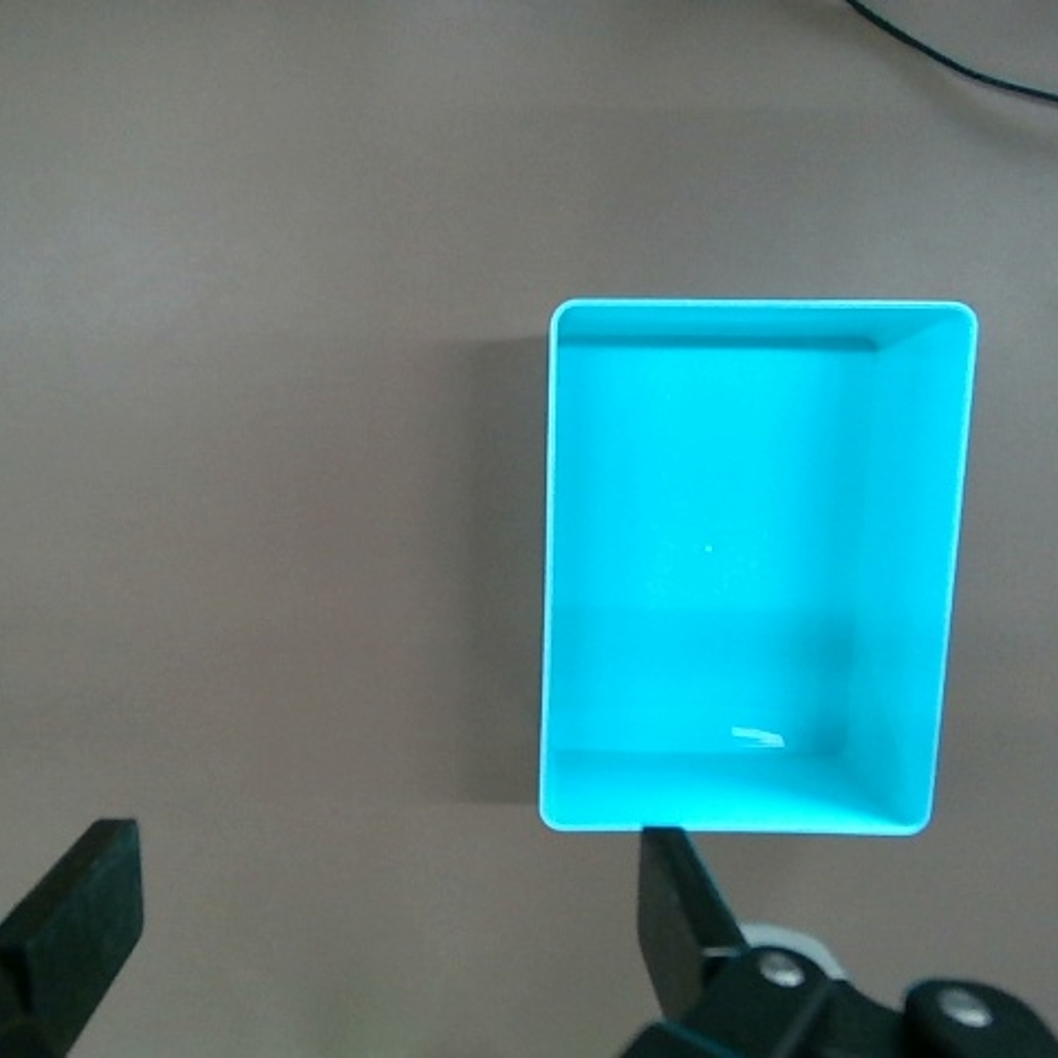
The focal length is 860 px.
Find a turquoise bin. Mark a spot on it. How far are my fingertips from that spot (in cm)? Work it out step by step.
Where the fingertips would meet: pixel (399, 843), depth ≈ 16.4 cm
Turquoise bin: pixel (754, 457), depth ≈ 58.9 cm
Forward = object depth - fingertip depth = 58.9 - 16.4 = 42.5 cm
Right of the fingertips ≈ 21.8 cm
Down from the fingertips ≈ -11.2 cm
Total distance = sqrt(forward^2 + right^2 + down^2) = sqrt(42.5^2 + 21.8^2 + (-11.2)^2) = 49.1 cm
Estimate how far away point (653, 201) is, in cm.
56.8
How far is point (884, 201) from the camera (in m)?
0.564
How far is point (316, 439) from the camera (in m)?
0.594
